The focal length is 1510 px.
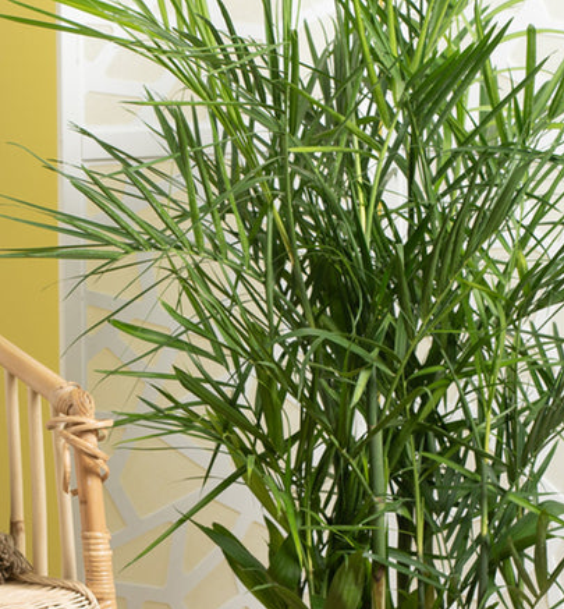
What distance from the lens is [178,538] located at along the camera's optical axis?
2293 millimetres

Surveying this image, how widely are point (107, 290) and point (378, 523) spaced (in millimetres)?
701

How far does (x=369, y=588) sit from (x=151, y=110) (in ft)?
2.72

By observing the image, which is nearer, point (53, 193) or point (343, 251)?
point (343, 251)

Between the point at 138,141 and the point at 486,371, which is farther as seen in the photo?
the point at 138,141

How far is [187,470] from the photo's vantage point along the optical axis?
228cm

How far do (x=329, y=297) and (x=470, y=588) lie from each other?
413 millimetres

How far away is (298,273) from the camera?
1730 millimetres

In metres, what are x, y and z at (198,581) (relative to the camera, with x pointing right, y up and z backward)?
(-0.13, -0.43, -2.30)

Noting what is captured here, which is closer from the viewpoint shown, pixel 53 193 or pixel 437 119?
pixel 437 119

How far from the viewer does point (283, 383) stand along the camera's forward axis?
67.6 inches

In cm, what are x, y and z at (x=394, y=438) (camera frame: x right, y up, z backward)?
(13, -16, -175)

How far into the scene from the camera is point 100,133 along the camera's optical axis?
7.26ft

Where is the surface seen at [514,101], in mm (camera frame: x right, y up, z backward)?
(251, 219, -1630)

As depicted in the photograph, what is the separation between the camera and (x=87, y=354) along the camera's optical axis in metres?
2.24

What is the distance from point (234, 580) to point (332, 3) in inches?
34.7

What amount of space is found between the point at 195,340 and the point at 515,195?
822mm

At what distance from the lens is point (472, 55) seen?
1542 mm

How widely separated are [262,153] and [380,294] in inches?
12.7

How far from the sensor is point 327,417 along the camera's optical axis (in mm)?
1756

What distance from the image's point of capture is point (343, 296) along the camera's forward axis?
69.0 inches
